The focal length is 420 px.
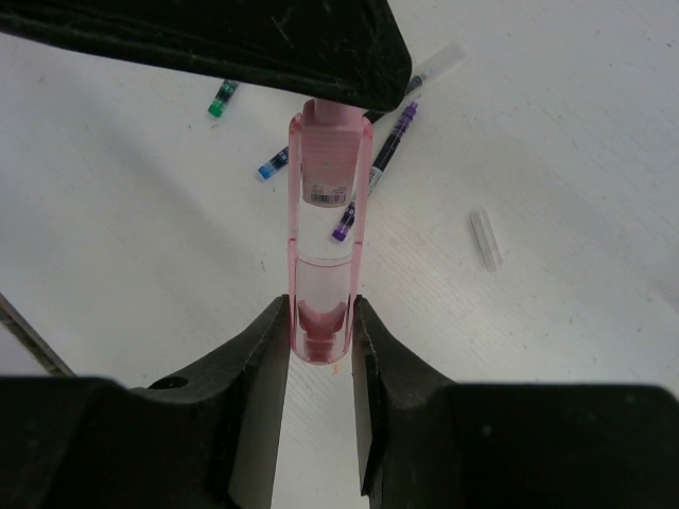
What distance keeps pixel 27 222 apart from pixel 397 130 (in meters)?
0.288

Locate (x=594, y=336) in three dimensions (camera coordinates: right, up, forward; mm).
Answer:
(182, -54, 294)

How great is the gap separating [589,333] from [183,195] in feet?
1.027

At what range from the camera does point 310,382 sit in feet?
0.982

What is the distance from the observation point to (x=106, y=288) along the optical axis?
0.308 metres

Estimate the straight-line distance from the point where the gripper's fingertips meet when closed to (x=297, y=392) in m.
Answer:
0.171

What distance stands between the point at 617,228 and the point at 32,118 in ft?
1.471

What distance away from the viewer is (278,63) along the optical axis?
84 millimetres

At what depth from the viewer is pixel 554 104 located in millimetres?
305

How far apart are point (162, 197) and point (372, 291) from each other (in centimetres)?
17.2

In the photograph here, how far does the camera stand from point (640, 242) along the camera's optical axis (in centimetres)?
29.7

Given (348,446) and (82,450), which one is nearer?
(82,450)

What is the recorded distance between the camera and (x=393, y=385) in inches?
2.91

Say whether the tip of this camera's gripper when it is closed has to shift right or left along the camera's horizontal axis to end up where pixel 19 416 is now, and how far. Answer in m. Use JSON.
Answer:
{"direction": "left", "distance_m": 0.019}

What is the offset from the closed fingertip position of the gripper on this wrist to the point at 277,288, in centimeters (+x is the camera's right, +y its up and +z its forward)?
(-3.9, -0.4, 15.4)

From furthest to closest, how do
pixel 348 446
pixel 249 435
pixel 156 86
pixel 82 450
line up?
1. pixel 156 86
2. pixel 348 446
3. pixel 249 435
4. pixel 82 450

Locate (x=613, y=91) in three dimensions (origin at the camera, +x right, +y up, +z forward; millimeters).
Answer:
(203, 125, 304)

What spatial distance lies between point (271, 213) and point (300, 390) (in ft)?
0.429

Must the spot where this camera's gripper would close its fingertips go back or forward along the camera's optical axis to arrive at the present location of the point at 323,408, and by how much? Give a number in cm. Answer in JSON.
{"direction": "forward", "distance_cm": 14.8}

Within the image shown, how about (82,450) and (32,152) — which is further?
(32,152)

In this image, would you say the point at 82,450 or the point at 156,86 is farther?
the point at 156,86

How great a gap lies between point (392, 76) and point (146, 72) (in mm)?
294

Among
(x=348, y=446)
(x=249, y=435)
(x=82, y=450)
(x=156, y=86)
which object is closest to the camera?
(x=82, y=450)

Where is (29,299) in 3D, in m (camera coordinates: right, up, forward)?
(-0.234, -0.029, 0.309)

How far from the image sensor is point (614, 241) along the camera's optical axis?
297 mm

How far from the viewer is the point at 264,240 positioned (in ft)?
1.005

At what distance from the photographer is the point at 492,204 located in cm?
30.2
